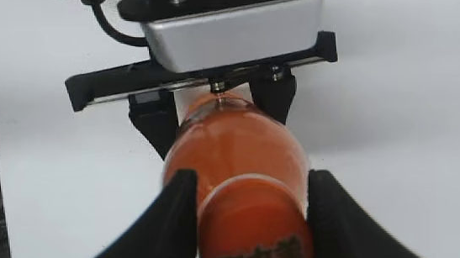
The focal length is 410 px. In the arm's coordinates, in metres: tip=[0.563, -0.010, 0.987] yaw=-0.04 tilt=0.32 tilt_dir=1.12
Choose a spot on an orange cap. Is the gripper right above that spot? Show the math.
Orange cap: pixel (256, 254)
Where the gripper would land: (254, 203)
Gap right in the picture: about -0.003 m
Gap up in the picture: about -0.006 m
Picture right, in the arm's axes = (cos(yaw), sin(yaw)) = (cos(-0.04), sin(-0.04)) = (0.999, -0.040)
Picture up, in the arm's axes = (-sin(yaw), cos(yaw)) = (0.040, 0.999)
Move = gap right * picture right + gap up * picture up = -0.003 * (0.999, -0.040) + (-0.006) * (0.040, 0.999) = (-0.003, -0.006) m
Goal = tip + move = (0.563, -0.010) + (-0.003, -0.006) = (0.560, -0.016) m
Distance to move = sqrt((-0.003)^2 + (-0.006)^2) = 0.007 m
Lined up (within 0.02 m)? 0.007 < 0.02, so yes
